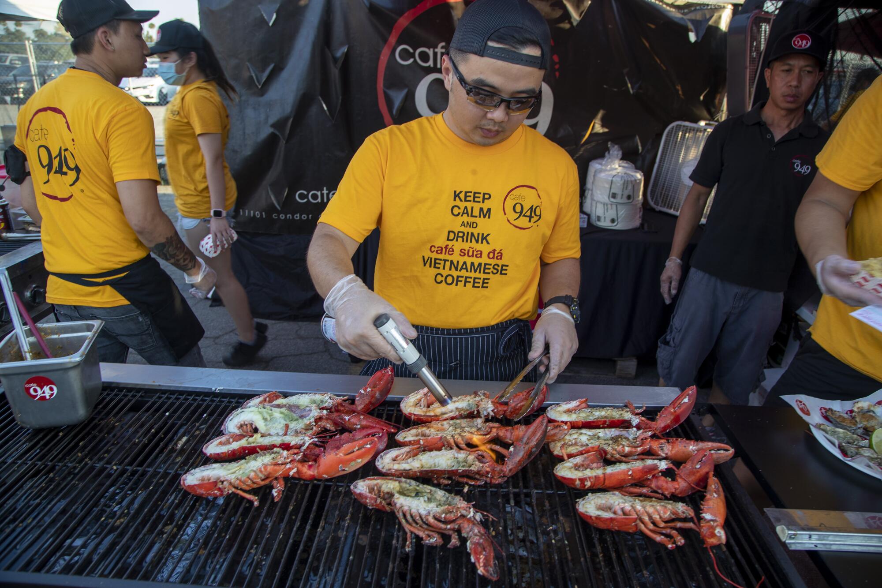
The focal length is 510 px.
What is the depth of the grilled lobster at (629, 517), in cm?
159.2
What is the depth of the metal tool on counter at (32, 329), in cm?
194.6
